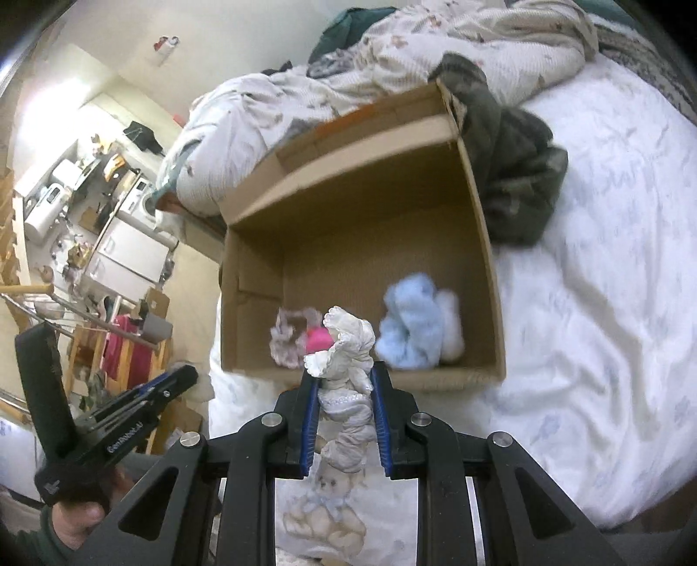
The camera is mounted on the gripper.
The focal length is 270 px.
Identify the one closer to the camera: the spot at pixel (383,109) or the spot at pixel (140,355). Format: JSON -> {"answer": "spot at pixel (383,109)"}
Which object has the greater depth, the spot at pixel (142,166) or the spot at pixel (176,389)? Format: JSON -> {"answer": "spot at pixel (142,166)"}
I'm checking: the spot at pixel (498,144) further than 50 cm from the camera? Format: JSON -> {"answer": false}
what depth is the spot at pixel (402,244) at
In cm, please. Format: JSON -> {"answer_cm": 29.5}
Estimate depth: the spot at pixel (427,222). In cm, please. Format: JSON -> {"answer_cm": 28.2}
